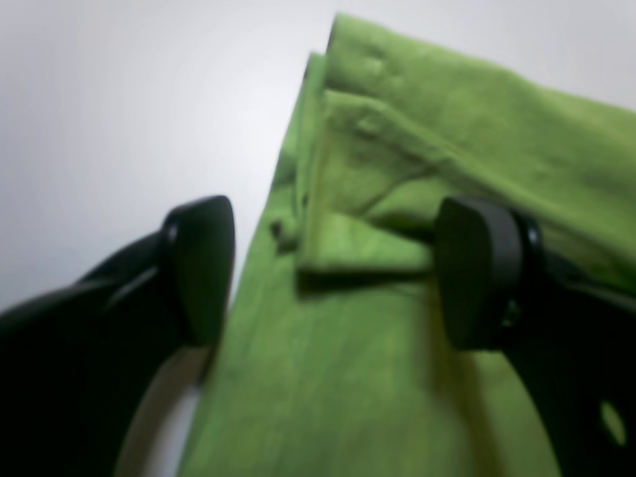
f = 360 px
For this image, is the spot at (275, 23) less than 12 in away from the camera? Answer: yes
Give me the range from the camera to the spot at (633, 77). A rough figure will do. Answer: about 7 in
how far away is the spot at (572, 44) from the camera in this shot
A rough figure will do. Answer: about 7 in
Distance from camera: which is greater, the spot at (589, 44) or the spot at (291, 329)? Answer: the spot at (589, 44)
How far are the spot at (350, 63) and the spot at (633, 77) from each other? A rough figure will do. Answer: about 6 in
The spot at (589, 44) to the spot at (291, 329), how far? A rough figure will do. Answer: about 8 in
distance from camera to the spot at (350, 63)? A rough figure will do. Answer: about 5 in
what depth is the spot at (364, 442) at
A rough figure will do. Answer: about 4 in
